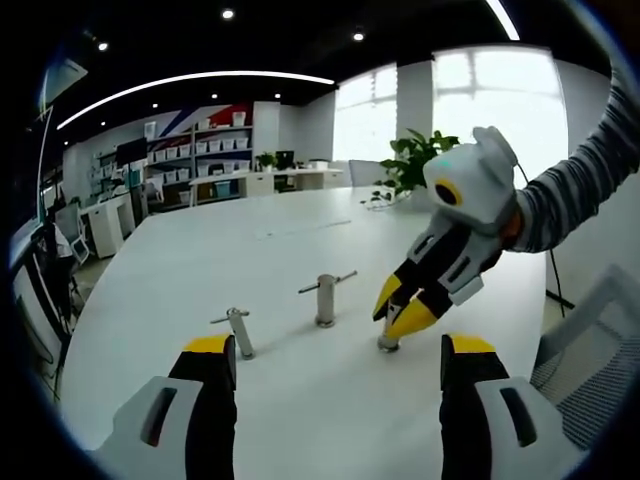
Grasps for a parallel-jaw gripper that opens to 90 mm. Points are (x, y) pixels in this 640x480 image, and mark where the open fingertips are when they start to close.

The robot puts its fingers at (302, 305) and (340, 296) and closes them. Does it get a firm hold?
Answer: Yes

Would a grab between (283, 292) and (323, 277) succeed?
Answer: No

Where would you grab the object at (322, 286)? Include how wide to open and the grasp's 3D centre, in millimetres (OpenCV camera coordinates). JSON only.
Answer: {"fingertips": [[299, 309], [342, 291]], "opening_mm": 61, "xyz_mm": [-13, 63, 239]}

